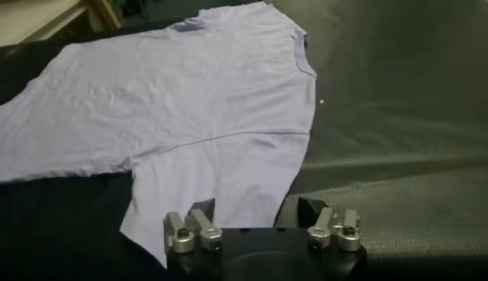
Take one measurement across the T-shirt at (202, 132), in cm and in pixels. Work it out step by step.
Physical size ≈ 40.2 cm
Endpoints: (19, 180), (316, 103)
Apparent size = √((316 - 19)² + (180 - 103)²) = 307 px
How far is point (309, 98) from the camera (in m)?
0.339
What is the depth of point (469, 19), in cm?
39.9
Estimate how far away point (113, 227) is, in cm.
26.0
